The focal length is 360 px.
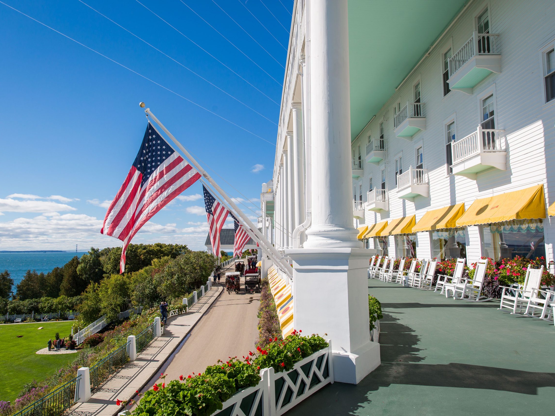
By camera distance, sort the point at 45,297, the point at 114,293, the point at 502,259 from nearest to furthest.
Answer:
the point at 502,259 → the point at 114,293 → the point at 45,297

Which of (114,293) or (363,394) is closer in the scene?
(363,394)

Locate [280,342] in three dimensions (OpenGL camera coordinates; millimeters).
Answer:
(36, -1869, -4987)

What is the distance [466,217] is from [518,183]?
2380mm

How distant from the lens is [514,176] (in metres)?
12.4

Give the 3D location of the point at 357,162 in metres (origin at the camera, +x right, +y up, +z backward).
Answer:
(7.24, 4.08, -32.68)

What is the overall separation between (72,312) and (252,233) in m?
67.1

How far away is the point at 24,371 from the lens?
30071 millimetres

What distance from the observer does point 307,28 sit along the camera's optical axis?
9.63 meters

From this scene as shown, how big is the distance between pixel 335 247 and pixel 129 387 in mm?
11226

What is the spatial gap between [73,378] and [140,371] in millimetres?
3058

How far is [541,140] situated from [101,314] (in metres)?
46.4

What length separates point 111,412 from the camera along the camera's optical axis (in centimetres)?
1136

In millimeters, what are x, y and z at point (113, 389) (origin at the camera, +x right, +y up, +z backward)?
(-5943, -6566, -12818)

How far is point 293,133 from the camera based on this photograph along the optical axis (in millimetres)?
16292

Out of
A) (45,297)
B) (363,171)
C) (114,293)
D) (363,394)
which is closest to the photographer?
(363,394)

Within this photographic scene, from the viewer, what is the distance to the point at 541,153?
11140mm

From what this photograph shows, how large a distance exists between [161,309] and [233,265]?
49.4m

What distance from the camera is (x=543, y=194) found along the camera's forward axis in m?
11.0

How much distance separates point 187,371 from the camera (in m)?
13.3

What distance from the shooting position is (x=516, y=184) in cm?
1220

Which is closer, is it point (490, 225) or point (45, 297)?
point (490, 225)

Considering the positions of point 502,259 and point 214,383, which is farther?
point 502,259
